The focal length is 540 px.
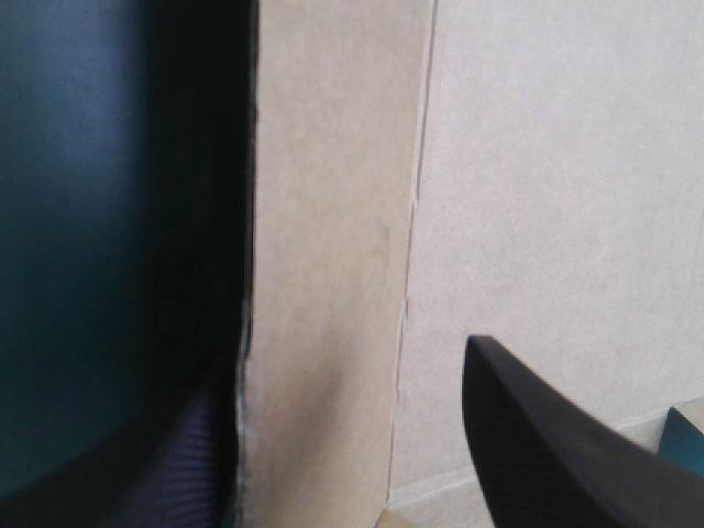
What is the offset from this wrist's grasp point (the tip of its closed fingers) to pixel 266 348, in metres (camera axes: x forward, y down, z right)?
(-0.019, -0.011, -0.017)

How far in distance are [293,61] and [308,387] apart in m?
0.07

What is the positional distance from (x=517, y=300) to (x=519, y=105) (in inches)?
3.06

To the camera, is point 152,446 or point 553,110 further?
point 553,110

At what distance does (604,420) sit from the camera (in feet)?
0.88

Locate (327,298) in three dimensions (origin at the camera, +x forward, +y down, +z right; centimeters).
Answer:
(12.5, 1.4, -0.5)

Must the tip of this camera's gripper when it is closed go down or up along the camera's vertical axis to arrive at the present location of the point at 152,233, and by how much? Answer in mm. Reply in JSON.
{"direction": "up", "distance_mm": 32}

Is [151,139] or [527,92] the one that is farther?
[527,92]

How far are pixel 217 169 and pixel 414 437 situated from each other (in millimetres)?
126

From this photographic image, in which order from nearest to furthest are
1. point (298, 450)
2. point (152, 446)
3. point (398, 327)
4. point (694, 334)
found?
point (152, 446) → point (298, 450) → point (398, 327) → point (694, 334)

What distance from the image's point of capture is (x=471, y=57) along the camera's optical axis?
0.613 feet

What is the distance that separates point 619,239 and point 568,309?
42 millimetres

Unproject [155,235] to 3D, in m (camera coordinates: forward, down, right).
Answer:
(0.145, 0.000, -0.051)

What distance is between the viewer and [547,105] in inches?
8.24

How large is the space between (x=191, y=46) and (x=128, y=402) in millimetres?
96

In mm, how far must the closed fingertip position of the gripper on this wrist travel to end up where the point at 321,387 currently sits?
12

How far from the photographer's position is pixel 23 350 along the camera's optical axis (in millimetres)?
134

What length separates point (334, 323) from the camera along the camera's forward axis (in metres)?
0.13

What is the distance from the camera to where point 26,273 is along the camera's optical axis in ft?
0.43

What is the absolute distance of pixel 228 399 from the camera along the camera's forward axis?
0.10 metres

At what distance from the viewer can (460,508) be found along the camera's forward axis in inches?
8.99

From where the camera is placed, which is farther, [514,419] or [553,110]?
[553,110]

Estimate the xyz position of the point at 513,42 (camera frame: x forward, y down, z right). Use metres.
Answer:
(0.195, -0.069, 0.059)

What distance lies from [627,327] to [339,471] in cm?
18.1

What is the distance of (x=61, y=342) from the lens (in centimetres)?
13.8

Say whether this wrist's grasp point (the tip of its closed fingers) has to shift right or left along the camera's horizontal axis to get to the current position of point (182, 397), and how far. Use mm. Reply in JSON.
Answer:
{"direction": "left", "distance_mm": 29}

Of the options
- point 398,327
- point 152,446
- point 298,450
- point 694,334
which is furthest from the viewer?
point 694,334
